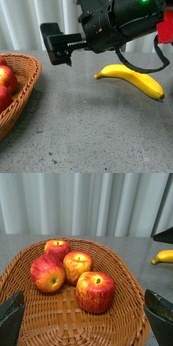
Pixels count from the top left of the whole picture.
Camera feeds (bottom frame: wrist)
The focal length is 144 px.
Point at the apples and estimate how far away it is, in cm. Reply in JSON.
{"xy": [96, 289], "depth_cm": 23.1}
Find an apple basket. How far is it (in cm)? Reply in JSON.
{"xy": [68, 324], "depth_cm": 24.0}
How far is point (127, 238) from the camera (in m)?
0.633
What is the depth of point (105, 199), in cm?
56.5
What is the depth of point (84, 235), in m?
0.660
